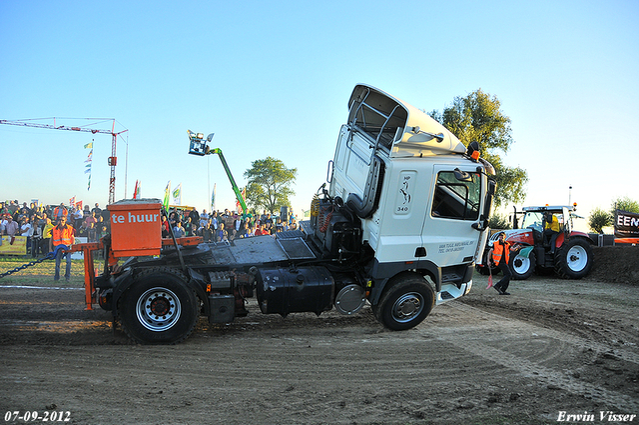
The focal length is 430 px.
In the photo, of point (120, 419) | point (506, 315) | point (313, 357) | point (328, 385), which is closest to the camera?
point (120, 419)

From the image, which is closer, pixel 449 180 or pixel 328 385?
pixel 328 385

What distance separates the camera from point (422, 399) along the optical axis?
4637mm

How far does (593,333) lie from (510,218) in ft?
37.2

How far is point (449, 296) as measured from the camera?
778 cm

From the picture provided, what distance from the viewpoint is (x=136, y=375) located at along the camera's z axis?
16.5ft

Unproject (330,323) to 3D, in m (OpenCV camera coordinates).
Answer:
(0.21, 1.99, 7.82)

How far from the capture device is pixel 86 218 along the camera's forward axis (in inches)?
768

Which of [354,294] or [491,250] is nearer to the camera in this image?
[354,294]

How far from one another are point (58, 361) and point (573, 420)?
5787 mm

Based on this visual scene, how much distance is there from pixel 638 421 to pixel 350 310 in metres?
3.92

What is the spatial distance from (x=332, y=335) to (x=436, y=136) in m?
3.65

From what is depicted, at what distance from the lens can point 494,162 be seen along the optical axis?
111 feet

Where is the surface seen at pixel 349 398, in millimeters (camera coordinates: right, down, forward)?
(322, 1965, 4602)

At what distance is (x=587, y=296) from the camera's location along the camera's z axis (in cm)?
1162

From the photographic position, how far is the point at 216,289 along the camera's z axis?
6.47 metres

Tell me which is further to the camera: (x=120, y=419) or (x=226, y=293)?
(x=226, y=293)

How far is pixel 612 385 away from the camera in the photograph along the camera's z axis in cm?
514

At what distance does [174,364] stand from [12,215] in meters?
18.1

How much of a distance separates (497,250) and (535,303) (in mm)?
2338

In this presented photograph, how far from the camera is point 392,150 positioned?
22.5ft

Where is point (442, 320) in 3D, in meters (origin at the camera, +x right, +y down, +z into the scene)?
(2.37, 2.07, 8.34)

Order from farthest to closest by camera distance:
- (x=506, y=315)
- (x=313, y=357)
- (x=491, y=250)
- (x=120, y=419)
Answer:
(x=491, y=250) > (x=506, y=315) > (x=313, y=357) > (x=120, y=419)
